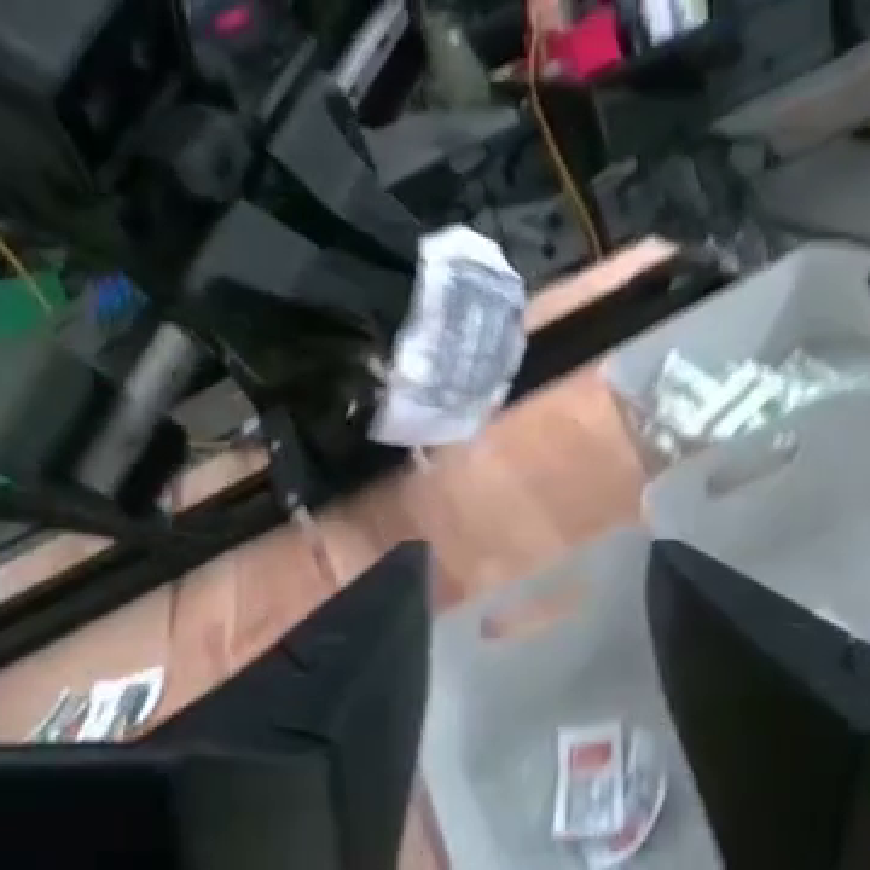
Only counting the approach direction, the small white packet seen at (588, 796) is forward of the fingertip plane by 17.3 centimetres.
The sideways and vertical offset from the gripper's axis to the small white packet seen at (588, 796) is 3.9 centimetres to the right and 21.9 centimetres down.
